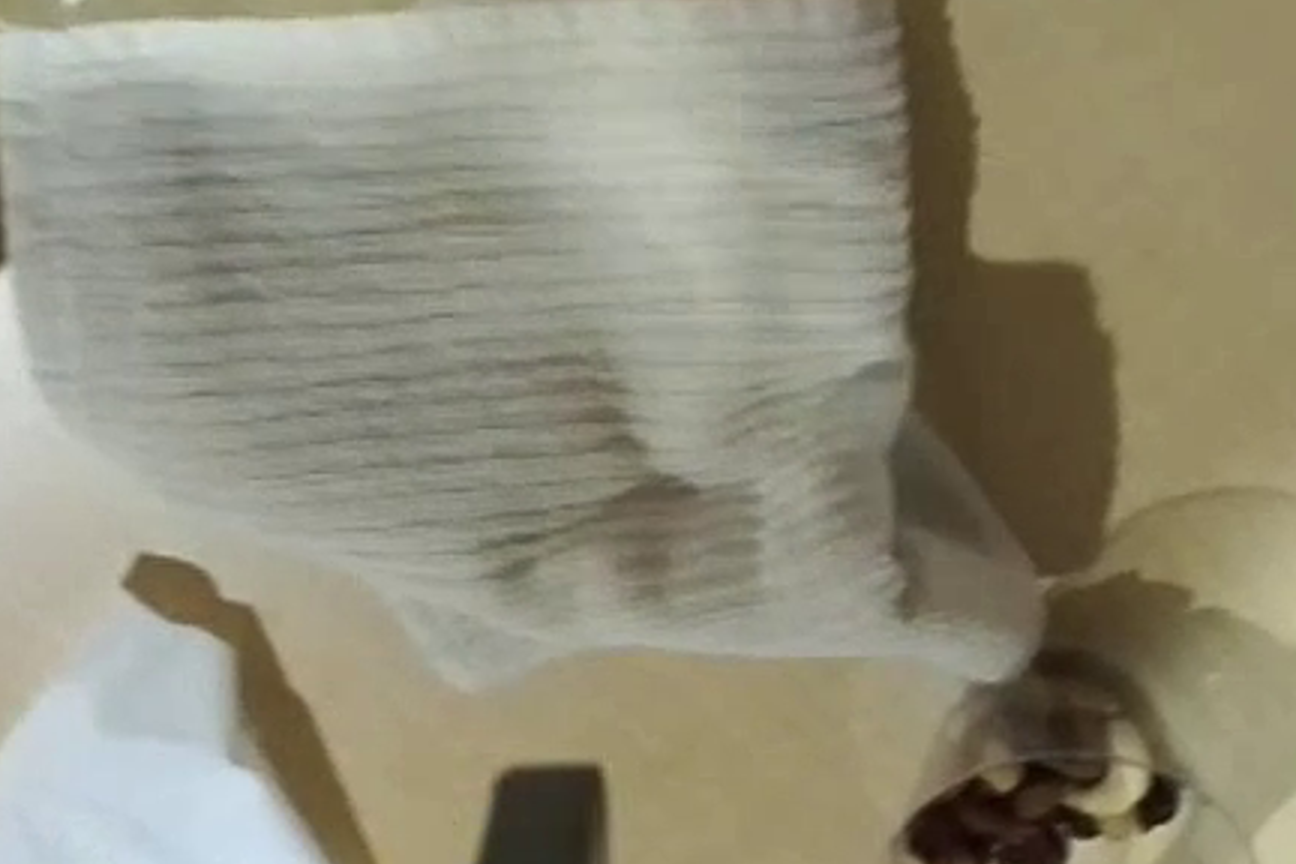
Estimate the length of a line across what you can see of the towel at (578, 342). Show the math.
Physical span ≈ 17.9 cm
Edges: (34, 363), (903, 330)
Span in pixels = √((903 - 34)² + (363 - 330)²) = 870 px
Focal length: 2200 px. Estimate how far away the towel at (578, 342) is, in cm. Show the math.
Depth = focal length × physical span / span in pixels = 2200 × 17.9 / 870 = 45.3 cm
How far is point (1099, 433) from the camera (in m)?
0.498
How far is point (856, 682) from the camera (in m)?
0.539
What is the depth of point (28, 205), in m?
0.441
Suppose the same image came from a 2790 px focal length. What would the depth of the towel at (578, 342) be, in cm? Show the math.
Depth = focal length × physical span / span in pixels = 2790 × 17.9 / 870 = 57.4 cm
